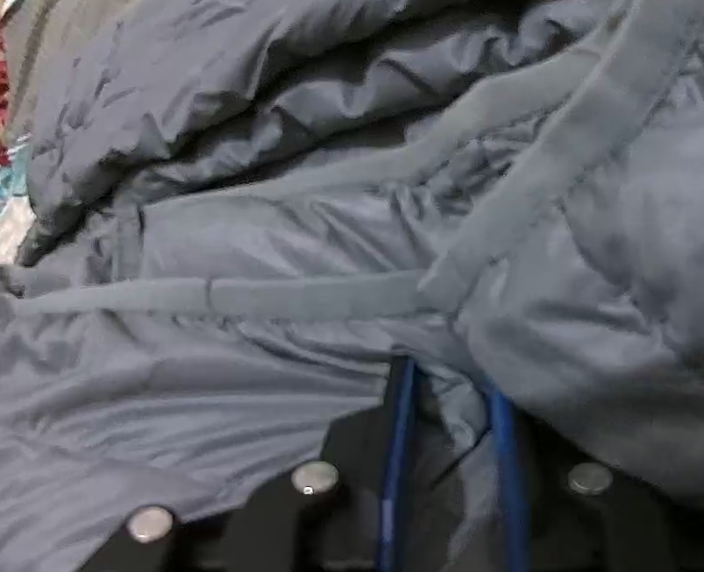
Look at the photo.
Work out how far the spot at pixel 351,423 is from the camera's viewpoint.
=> 3.9 in
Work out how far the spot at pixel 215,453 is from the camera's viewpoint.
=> 5.0 in
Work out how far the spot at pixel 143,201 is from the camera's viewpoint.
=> 8.4 in
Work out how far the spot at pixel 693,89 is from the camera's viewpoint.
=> 2.7 in
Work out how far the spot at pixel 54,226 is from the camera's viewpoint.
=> 10.0 in
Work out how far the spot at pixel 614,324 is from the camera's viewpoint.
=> 3.0 in
